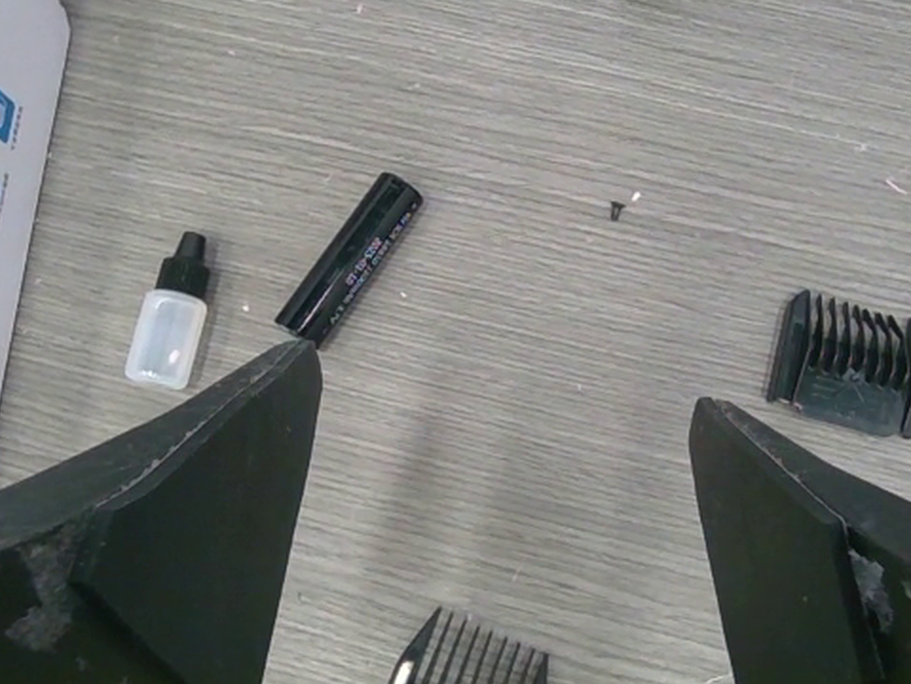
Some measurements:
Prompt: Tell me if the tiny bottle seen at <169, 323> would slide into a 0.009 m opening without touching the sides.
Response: No

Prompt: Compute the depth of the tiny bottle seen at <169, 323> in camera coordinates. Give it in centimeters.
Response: Its depth is about 27.6 cm.

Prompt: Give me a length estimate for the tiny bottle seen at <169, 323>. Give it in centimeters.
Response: Looks like 5.3 cm.

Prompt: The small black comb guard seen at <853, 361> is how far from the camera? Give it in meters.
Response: It's roughly 0.276 m from the lens.

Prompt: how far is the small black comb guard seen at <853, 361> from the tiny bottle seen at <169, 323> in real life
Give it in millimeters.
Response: About 231 mm.

